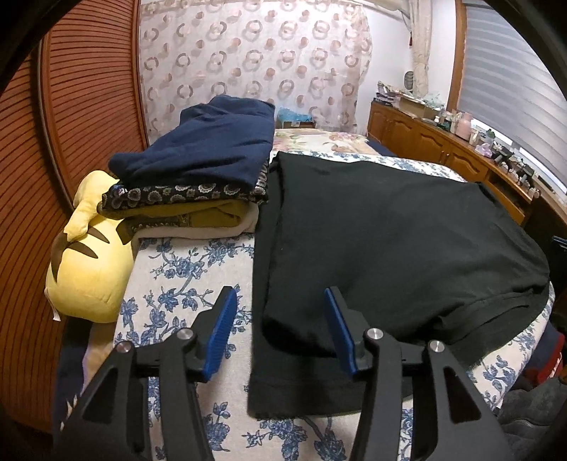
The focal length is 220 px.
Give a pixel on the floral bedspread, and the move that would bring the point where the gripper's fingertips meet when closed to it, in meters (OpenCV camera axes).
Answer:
(184,269), offset (-0.087, -0.004, 0.052)

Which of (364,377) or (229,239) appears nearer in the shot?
(364,377)

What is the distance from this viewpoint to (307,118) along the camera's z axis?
1.837m

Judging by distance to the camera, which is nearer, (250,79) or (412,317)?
(412,317)

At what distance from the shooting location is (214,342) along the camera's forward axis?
77mm

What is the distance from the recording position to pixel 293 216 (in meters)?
0.213

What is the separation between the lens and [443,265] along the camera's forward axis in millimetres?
182

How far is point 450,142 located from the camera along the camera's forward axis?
1.095 meters

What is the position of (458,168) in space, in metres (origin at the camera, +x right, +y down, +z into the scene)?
(1.224, -0.464, 1.087)

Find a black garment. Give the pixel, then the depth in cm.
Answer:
(383,241), 20.4 cm

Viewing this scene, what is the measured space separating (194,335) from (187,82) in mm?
2149

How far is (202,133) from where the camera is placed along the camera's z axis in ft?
0.832

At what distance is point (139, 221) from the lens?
0.645ft

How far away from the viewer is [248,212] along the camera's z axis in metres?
0.211

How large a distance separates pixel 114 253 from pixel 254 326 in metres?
0.374

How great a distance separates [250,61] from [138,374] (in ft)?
7.063

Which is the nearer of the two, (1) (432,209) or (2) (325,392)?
(2) (325,392)

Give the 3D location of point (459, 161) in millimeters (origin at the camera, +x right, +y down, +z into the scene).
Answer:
(1225, -508, 1064)

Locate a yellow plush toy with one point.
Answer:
(88,262)

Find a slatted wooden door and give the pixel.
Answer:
(84,106)

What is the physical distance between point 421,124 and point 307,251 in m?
1.851
